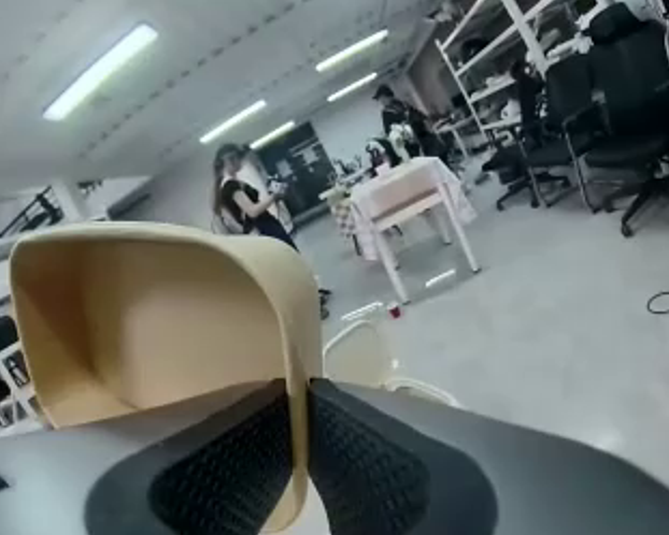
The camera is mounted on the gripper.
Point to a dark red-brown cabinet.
not found
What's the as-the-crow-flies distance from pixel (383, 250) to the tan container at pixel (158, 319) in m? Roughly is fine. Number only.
1.9
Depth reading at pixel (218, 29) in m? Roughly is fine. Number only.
2.5
